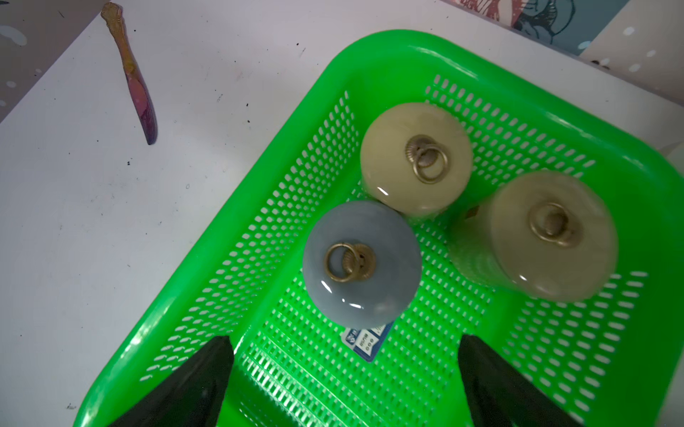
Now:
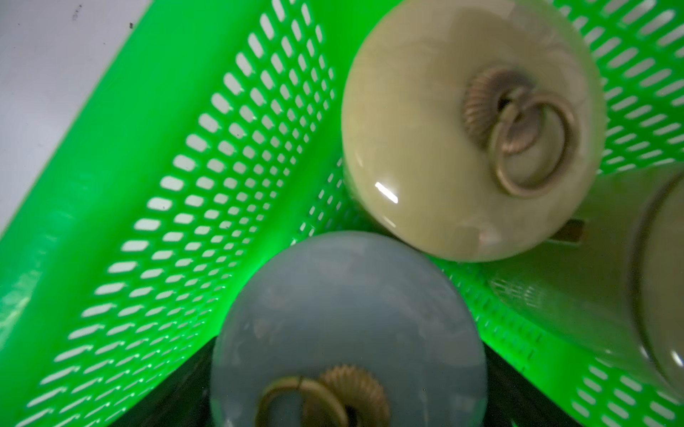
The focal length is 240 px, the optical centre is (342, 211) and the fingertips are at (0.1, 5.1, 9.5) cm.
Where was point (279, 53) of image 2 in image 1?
[334, 126]
